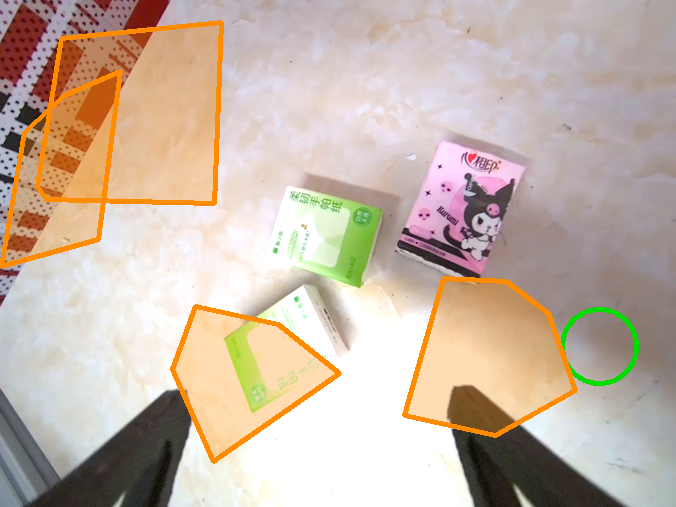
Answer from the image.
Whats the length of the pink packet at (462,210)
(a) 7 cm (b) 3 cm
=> (a) 7 cm
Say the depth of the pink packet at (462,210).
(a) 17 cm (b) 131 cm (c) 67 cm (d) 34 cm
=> (a) 17 cm
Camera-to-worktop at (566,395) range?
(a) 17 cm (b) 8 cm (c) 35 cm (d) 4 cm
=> (a) 17 cm
